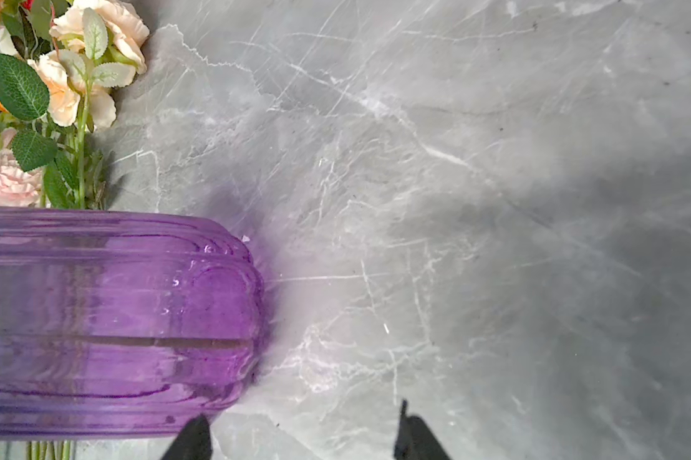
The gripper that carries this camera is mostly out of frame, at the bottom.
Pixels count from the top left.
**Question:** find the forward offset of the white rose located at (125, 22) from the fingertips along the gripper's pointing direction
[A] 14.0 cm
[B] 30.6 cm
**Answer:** B

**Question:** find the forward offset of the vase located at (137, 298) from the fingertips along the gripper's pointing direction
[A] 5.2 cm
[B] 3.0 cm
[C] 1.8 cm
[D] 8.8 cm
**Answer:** D

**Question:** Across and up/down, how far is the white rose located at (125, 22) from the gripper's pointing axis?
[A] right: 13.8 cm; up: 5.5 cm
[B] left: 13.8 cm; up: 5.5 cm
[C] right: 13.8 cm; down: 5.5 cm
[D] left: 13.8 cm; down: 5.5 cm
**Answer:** B

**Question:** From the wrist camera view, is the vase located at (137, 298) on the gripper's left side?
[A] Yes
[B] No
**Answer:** A

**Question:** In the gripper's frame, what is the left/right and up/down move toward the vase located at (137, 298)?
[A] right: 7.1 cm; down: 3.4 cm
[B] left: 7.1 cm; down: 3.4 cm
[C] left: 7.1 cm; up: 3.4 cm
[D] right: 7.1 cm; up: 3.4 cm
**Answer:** B

